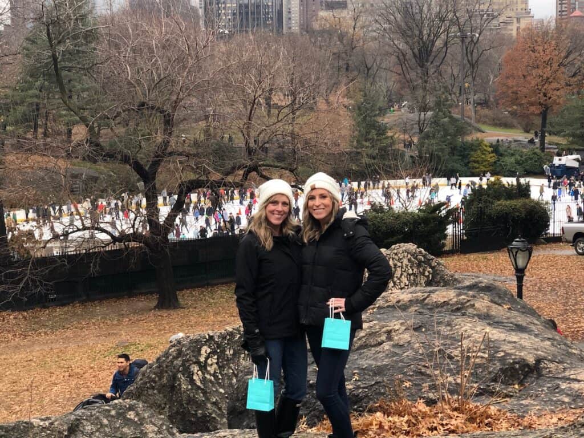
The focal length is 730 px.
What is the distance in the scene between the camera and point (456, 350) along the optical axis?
530 centimetres

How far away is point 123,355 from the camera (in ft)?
26.6

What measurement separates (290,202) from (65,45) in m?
17.7

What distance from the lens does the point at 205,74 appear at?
18625 millimetres

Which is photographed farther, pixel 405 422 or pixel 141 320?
pixel 141 320

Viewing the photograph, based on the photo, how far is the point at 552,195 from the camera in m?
39.2

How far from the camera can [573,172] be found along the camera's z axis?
4975 centimetres

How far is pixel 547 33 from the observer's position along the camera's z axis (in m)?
69.1

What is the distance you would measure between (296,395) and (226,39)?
43.5 m

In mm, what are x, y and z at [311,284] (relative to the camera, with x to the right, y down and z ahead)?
(102, 341, 3760)

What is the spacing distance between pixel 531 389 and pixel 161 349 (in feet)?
30.6

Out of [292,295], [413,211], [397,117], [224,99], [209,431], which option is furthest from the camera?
[397,117]

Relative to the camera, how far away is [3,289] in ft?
59.6

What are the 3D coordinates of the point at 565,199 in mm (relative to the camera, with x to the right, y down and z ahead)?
(15350, -1072, 40719)

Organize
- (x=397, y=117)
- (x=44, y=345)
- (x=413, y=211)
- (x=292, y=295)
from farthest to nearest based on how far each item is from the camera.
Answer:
(x=397, y=117)
(x=413, y=211)
(x=44, y=345)
(x=292, y=295)

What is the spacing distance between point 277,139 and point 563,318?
905cm

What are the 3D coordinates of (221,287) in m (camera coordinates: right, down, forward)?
(-2.15, 2.10, 22.12)

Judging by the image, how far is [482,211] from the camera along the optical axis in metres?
25.3

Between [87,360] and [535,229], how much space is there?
57.6 feet

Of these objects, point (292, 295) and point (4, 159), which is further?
point (4, 159)

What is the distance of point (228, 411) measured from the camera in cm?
518

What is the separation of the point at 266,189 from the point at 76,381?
8.85 metres

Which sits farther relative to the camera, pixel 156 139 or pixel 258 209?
pixel 156 139
